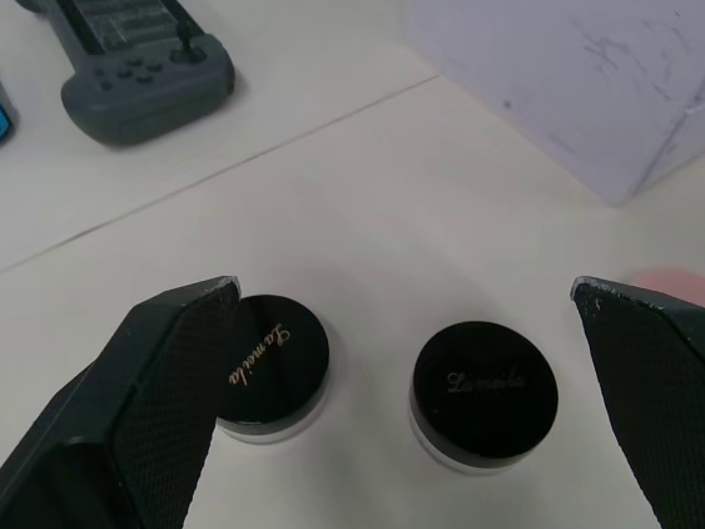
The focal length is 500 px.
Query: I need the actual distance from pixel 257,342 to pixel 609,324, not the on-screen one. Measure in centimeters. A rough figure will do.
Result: 12
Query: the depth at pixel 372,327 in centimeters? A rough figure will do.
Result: 20
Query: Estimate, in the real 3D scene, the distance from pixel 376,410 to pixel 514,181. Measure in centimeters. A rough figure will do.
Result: 14
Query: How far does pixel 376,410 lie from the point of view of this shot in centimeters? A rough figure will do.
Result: 18
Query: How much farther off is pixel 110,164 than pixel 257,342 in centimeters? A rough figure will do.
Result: 8
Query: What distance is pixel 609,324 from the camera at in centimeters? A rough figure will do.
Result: 9
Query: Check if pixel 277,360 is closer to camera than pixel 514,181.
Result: yes
